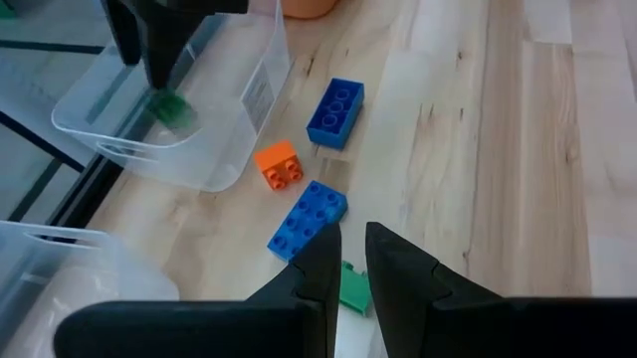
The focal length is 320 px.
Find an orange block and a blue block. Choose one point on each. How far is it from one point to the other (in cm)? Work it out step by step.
Orange block: at (279, 163), depth ≈ 26.0 cm
Blue block: at (308, 218), depth ≈ 24.5 cm
Difference across the image ≈ 4.9 cm
Depth difference = 26.0 - 24.5 = 1.5 cm
Total distance = √(difference across the image² + depth difference²) = √(4.9² + 1.5²) = 5.1 cm
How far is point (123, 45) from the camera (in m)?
0.258
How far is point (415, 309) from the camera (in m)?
0.064
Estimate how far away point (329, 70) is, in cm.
34.8
